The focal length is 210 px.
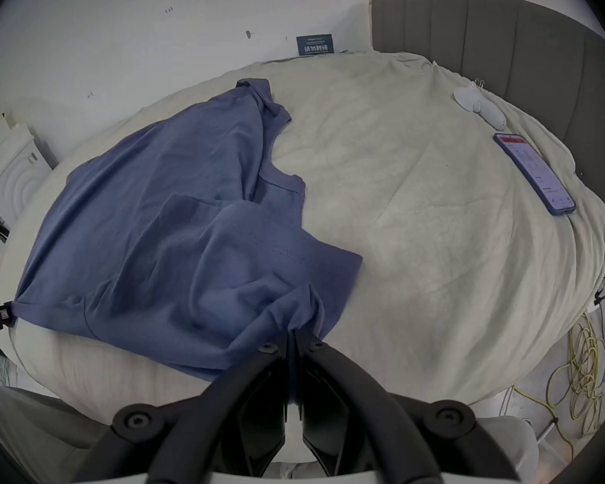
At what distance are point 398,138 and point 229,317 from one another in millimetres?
257

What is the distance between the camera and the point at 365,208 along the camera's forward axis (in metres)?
0.17

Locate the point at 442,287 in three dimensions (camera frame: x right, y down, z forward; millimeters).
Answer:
(96, 31, 126)

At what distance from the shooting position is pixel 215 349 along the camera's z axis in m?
0.12

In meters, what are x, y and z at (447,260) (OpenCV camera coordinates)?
(0.107, 0.014, 0.135)

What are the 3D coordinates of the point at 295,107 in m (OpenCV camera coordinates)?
(-0.010, -0.212, 0.297)

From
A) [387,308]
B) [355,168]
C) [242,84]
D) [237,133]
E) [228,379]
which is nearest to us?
[228,379]

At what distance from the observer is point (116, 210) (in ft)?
0.74

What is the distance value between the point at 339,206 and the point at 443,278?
0.10 meters

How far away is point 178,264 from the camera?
0.520 ft

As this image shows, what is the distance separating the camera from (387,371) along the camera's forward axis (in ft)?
0.35

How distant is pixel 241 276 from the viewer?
5.74 inches

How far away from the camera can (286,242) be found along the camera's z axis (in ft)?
0.52

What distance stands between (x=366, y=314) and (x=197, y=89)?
2.774ft

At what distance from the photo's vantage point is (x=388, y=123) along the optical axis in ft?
0.80

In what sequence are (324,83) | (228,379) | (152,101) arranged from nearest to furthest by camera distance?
(228,379)
(324,83)
(152,101)

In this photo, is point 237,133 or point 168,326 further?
point 237,133

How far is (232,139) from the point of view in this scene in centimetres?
23.6

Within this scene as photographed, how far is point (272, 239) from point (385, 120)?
0.761ft

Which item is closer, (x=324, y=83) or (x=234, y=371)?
(x=234, y=371)

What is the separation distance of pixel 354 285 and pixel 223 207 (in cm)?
13.0

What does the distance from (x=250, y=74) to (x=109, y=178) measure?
530mm

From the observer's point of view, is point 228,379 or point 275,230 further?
point 275,230
